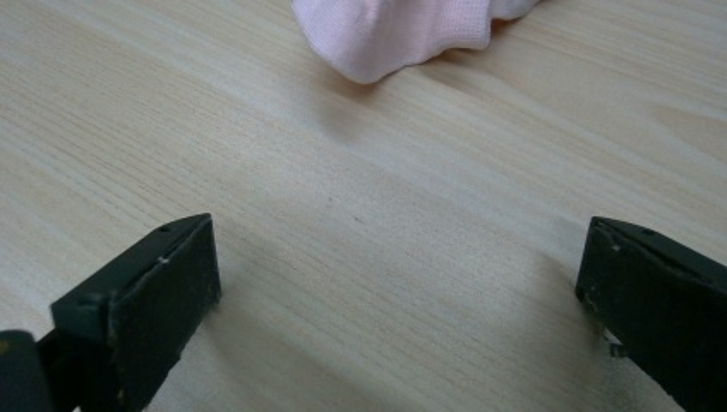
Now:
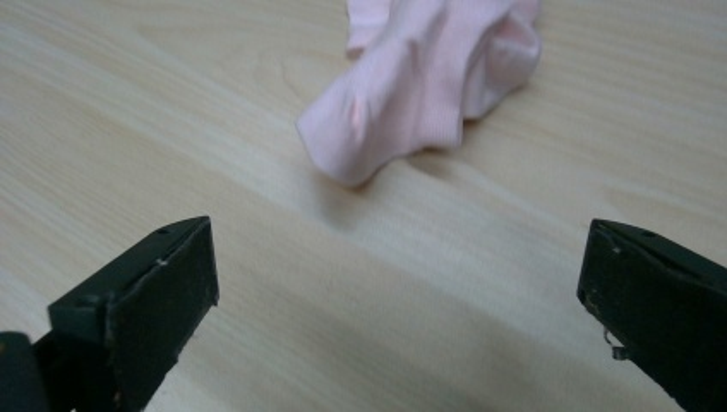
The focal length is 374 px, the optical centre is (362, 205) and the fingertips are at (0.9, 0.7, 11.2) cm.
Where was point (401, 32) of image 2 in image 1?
out of view
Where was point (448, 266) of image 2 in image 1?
[471, 184]
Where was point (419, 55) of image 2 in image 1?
out of view
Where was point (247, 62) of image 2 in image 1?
out of view
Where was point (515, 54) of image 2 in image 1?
out of view
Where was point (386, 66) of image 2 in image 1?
out of view
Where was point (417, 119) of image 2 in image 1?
[436, 14]
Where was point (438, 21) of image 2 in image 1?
out of view
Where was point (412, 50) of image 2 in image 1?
out of view
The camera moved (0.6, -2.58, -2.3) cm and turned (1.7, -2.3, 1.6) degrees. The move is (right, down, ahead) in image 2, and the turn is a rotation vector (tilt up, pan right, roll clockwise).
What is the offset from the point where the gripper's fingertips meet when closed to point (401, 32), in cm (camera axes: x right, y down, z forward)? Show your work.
In image 1: out of view, so can't triangulate
Depth by eye ≈ 13.5 cm
Right of the camera = (x − centre x) × depth / focal length = (401 − 362) × 13.5 / 374 = 1.4 cm
Down from the camera = (y − centre y) × depth / focal length = (32 − 205) × 13.5 / 374 = -6.2 cm
Offset = (right, down, depth) − fingertips = (1.4, -6.2, 13.5) − (0.9, 0.7, 11.2) = (0.5, -6.9, 2.3) cm
Between the fingers? no
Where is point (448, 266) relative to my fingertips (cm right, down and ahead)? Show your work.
In image 1: (471, 184)
Lens distortion: small
Without the rotation = (471, 184) rotated by (-1.7, 2.3, -1.6) degrees = (487, 192)
Disparity in y = 192 − 266 = -74 px
Pixels from centre = 192 − 205 = -13 px
Depth = (focal length × move down − pixels from centre × move ahead) / disparity = (374 × (-2.58) − (-13) × (-2.3)) / (-74) = (-964.92 − 29.9) / (-74) = -994.82 / (-74) = 13.4 cm
Right of the camera = (x − centre x) × depth / focal length = (448 − 362) × 13.4 / 374 = 3.1 cm
Down from the camera = (y − centre y) × depth / focal length = (266 − 205) × 13.4 / 374 = 2.2 cm
Offset = (right, down, depth) − fingertips = (3.1, 2.2, 13.4) − (0.9, 0.7, 11.2) = (2.2, 1.5, 2.2) cm
Between the fingers? no
